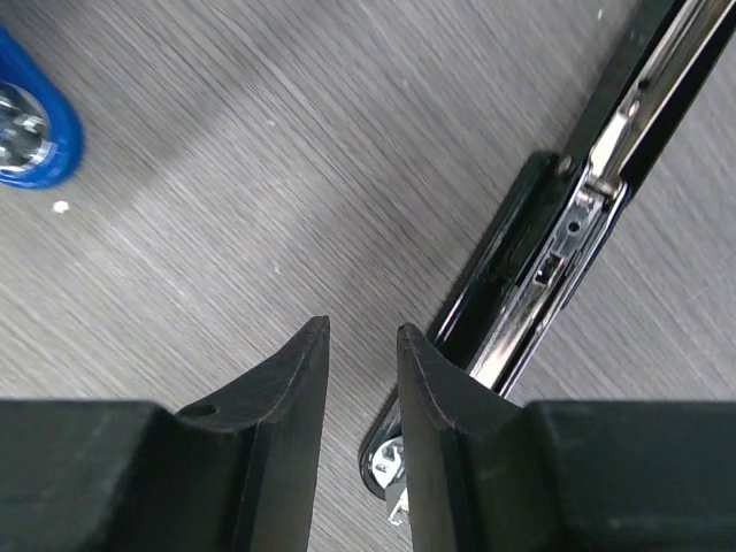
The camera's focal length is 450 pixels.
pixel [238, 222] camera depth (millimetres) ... 167
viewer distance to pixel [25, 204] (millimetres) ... 163
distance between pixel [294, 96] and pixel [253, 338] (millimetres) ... 92
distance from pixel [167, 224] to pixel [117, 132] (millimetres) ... 36
